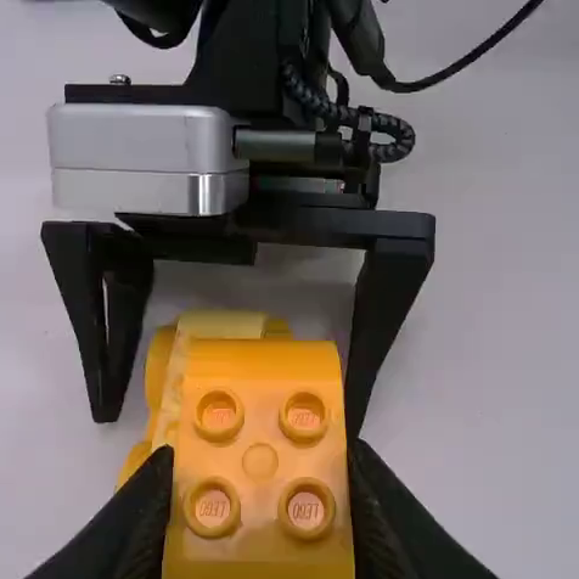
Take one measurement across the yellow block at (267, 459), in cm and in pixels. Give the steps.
True size ≈ 3.1 cm
Endpoints: (175, 459), (346, 459)
Size in the image = 346 − 175 = 171 px
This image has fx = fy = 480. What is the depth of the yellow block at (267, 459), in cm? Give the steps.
Distance from the camera = focal length × true size / size in the image = 480 × 3.1 / 171 = 8.7 cm
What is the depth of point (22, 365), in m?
0.216
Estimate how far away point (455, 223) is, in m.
0.241
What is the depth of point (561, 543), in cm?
16.4
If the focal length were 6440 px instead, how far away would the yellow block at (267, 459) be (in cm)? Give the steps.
Distance from the camera = focal length × true size / size in the image = 6440 × 3.1 / 171 = 116.7 cm
